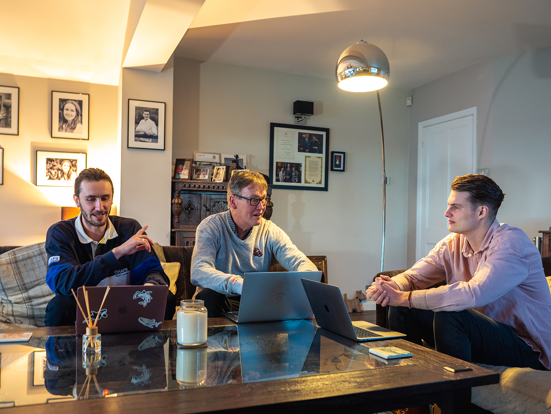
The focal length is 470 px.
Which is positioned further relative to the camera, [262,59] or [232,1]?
[262,59]

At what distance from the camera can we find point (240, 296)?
237cm

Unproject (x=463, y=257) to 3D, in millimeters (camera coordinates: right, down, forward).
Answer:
(856, 227, 2099)

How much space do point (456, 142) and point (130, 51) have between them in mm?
3366

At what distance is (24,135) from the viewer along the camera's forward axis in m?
4.95

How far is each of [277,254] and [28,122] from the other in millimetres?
3676

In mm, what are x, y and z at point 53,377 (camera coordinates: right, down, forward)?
(-527, 403, 1136)

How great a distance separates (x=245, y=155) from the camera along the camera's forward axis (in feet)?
16.7

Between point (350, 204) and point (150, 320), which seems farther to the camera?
point (350, 204)

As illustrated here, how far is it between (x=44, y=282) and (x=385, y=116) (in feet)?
14.0

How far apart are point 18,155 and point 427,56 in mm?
4260

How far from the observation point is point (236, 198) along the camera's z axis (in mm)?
2423

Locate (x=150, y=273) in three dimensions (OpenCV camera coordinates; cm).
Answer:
(-58, 31, 223)

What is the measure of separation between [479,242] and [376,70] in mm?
1189

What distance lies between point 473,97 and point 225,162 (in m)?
2.67

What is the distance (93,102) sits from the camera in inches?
206

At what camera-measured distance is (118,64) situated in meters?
4.74

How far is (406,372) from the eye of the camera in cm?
120

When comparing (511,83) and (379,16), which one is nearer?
(379,16)

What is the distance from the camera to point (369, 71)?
2.65 m

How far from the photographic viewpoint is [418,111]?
5635 mm

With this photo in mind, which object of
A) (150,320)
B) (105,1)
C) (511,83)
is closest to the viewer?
(150,320)

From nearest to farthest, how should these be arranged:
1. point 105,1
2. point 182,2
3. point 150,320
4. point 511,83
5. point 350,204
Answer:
1. point 150,320
2. point 182,2
3. point 105,1
4. point 511,83
5. point 350,204
